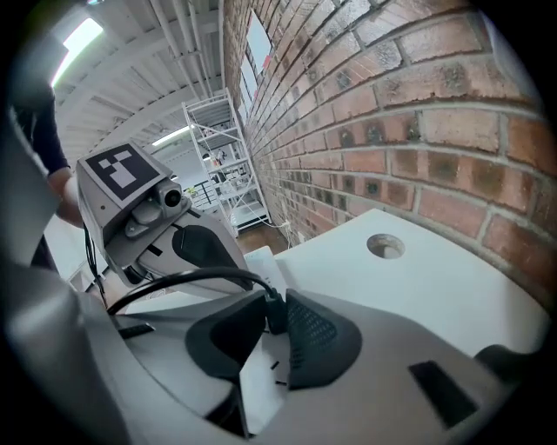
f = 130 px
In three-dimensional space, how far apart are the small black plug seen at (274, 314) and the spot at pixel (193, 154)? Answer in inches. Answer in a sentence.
The real-world distance between the small black plug seen at (274, 314) and the spot at pixel (193, 154) is approximately 186.7 in.

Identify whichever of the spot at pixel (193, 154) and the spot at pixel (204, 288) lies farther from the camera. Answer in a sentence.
In terms of distance to the camera, between the spot at pixel (193, 154) and the spot at pixel (204, 288) the larger belongs to the spot at pixel (193, 154).

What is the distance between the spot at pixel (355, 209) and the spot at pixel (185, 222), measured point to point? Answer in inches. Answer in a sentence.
The spot at pixel (355, 209) and the spot at pixel (185, 222) are 14.3 in apart.

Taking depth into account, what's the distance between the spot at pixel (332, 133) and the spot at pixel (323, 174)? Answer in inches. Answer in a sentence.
The segment joining the spot at pixel (332, 133) and the spot at pixel (323, 174) has a length of 5.3 in.

